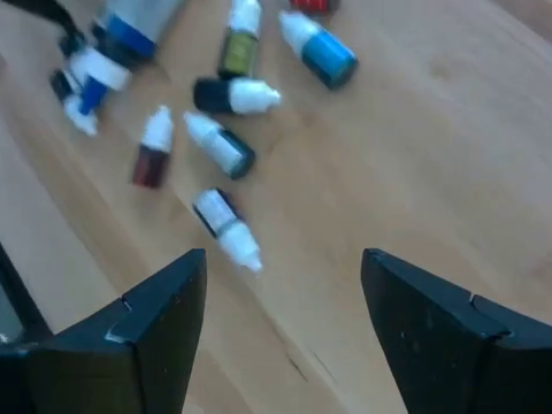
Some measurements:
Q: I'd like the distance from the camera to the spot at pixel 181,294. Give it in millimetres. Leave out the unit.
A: 78
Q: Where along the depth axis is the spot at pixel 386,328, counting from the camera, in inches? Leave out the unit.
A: 3.7
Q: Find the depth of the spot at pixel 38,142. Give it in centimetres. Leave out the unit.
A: 26.6
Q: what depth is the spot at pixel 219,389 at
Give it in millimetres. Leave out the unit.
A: 210
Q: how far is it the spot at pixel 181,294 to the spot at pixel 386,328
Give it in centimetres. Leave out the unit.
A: 5.1
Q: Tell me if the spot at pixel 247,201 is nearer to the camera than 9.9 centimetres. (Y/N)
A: N
